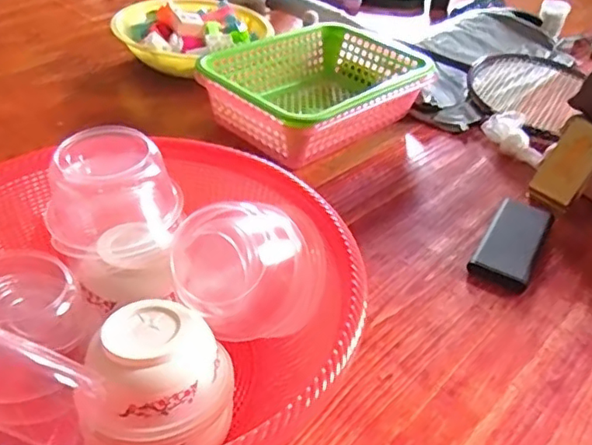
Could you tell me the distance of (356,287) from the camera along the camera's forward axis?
17.43 inches

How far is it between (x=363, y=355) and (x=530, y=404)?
0.148 metres

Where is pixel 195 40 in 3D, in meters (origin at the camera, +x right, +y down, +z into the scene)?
(-0.160, -0.289, 0.946)

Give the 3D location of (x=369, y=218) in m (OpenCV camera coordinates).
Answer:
(0.088, -0.004, 0.712)

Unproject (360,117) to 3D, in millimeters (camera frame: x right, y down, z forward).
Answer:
(87, -142, 800)

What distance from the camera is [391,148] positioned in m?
0.840

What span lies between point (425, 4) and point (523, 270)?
90.5 centimetres

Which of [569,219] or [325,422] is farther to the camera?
[569,219]

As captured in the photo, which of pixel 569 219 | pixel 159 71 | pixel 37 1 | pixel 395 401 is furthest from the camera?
pixel 37 1

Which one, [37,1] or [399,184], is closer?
[399,184]

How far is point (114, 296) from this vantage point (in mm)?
496

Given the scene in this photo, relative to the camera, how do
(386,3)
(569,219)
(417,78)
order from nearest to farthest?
(569,219) → (417,78) → (386,3)

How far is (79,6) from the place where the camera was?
114.0 cm

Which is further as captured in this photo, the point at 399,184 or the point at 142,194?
the point at 399,184

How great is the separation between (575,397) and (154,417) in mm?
365

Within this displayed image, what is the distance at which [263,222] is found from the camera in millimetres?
512

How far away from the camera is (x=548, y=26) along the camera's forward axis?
1.216m

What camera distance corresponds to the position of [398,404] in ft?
1.660

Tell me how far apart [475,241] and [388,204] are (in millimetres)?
115

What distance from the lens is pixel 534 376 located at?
0.541m

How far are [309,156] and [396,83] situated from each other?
15.8cm

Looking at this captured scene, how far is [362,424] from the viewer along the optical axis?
48.8cm

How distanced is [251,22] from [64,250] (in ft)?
2.156
